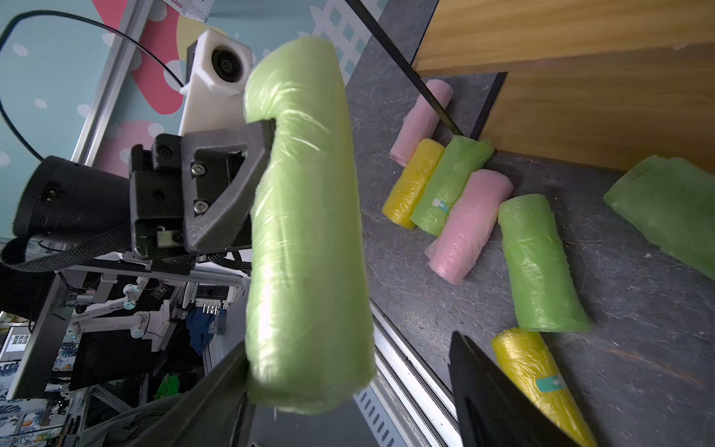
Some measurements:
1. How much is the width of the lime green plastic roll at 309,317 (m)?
around 0.040 metres
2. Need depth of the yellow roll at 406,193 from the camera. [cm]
around 39.8 centimetres
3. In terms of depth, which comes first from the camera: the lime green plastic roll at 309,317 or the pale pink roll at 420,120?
the lime green plastic roll
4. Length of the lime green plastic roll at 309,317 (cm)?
around 13.4 centimetres
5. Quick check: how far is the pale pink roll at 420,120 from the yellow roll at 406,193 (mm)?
around 120 millimetres
